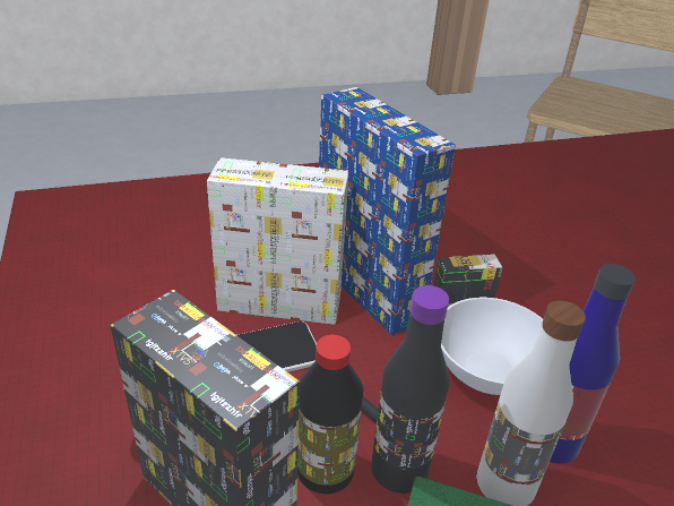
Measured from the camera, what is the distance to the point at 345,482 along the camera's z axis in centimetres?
63.2

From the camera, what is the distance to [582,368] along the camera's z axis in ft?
1.945

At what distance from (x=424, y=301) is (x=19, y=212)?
753 mm

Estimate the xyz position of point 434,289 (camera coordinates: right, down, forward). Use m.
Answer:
(0.081, 0.030, 0.531)

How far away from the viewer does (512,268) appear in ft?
3.095

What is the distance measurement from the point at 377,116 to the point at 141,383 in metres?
0.398

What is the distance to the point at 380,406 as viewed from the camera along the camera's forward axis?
0.595 meters

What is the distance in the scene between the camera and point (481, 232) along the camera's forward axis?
101.6 cm

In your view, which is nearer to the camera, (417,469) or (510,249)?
(417,469)

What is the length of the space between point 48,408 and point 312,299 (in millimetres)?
326

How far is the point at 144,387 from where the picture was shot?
521mm

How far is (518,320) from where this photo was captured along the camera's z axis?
0.796m

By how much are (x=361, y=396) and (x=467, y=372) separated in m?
0.173

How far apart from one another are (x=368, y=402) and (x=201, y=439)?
0.867 ft

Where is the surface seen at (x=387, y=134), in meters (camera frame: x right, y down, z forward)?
(0.055, -0.130, 0.698)

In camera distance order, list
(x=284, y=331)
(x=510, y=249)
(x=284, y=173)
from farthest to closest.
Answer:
1. (x=510, y=249)
2. (x=284, y=331)
3. (x=284, y=173)

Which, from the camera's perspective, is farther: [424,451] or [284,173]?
[284,173]

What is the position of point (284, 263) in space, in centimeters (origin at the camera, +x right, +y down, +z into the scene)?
(-6.4, 1.2, 77.6)

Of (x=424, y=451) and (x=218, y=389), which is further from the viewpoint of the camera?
(x=424, y=451)

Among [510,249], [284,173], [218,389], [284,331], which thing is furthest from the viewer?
[510,249]

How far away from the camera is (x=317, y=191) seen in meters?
0.711

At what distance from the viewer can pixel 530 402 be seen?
21.51 inches

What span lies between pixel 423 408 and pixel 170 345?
0.225 metres
